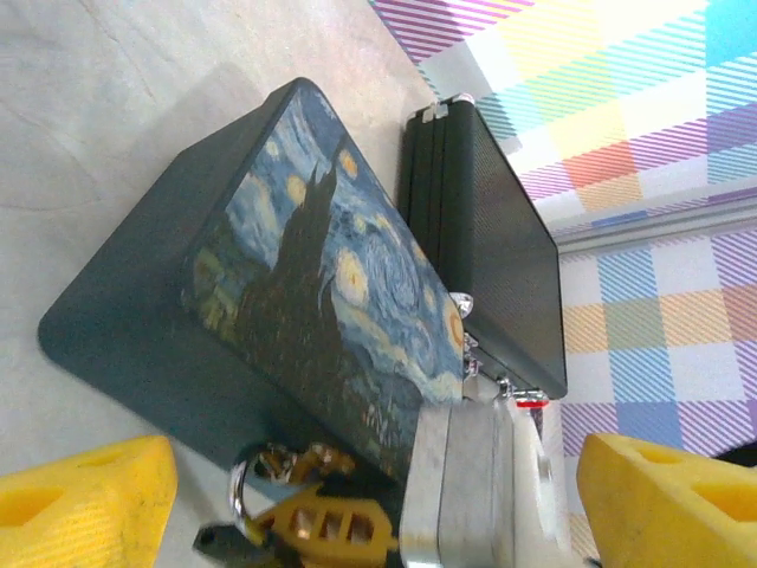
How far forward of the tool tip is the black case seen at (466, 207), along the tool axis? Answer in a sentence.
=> Ignoring sideways offset, the black case seen at (466, 207) is ahead of the fingertips along the approach axis by 27.4 cm.
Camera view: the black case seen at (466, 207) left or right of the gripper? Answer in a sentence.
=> The lateral correction needed for the black case seen at (466, 207) is to the right.
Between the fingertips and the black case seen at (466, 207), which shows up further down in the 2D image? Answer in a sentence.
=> In the 2D image, the fingertips appear further down.
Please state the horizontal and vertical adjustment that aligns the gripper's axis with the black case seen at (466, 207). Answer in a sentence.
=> Aligning the claw with the black case seen at (466, 207) in the tool frame takes 7.2 cm to the right and 2.9 cm down.
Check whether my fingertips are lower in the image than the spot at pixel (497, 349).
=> Yes.
